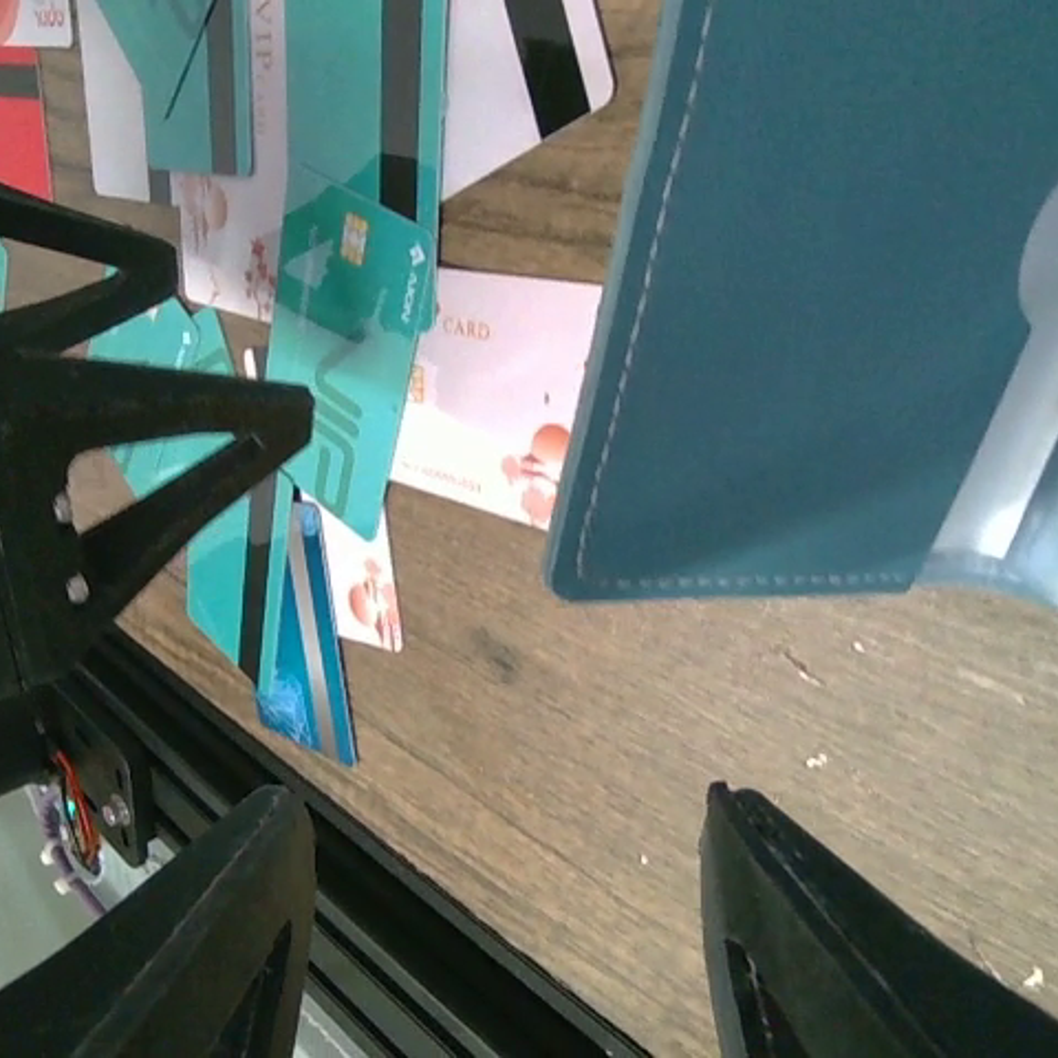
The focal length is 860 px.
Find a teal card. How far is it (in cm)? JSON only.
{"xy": [358, 263], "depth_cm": 21.0}
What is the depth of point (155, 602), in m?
0.338
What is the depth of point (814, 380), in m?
0.101
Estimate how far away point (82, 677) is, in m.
0.407
